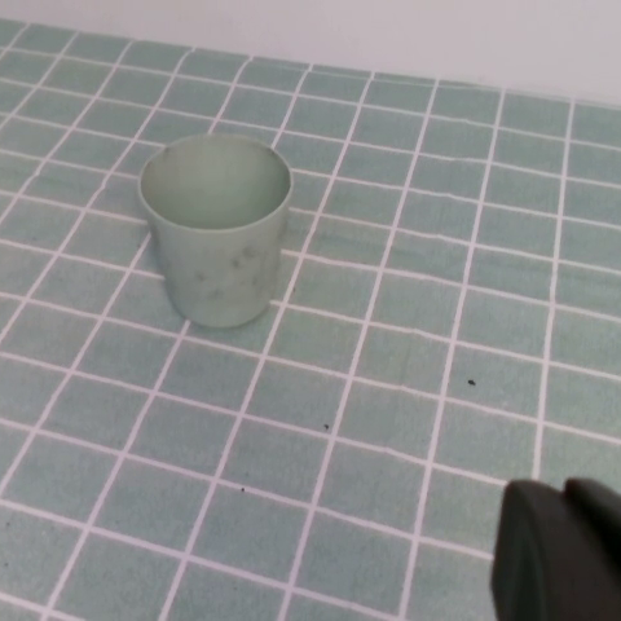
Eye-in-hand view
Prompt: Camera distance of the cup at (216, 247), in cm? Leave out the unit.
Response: 37

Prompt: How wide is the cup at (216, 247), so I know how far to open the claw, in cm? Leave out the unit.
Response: 7

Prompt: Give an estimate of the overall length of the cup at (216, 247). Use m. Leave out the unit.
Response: 0.10

